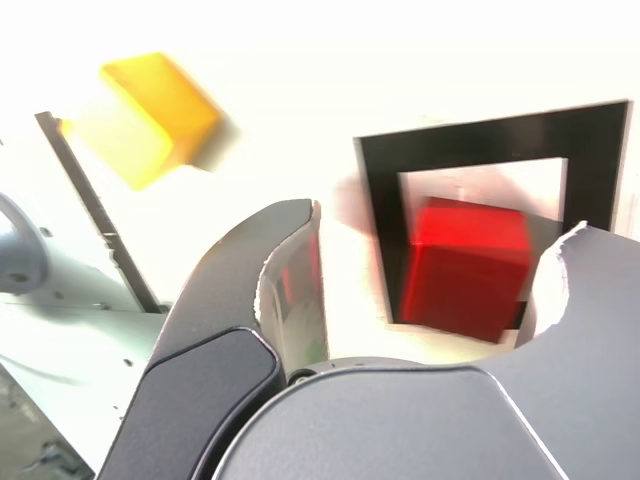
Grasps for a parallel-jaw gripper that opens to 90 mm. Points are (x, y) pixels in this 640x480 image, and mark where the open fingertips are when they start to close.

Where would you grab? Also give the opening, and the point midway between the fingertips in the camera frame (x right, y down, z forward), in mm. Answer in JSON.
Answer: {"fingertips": [[392, 241], [542, 268]], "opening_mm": 62, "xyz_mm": [63, 6, 168]}

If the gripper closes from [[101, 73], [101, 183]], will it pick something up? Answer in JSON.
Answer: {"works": false, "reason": "slips"}

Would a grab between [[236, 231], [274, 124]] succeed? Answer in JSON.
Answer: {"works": false, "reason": "misses"}

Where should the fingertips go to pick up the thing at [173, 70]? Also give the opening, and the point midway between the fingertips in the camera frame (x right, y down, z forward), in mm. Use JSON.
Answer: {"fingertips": [[95, 61], [224, 177]], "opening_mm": 79, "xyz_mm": [-74, -57, 184]}

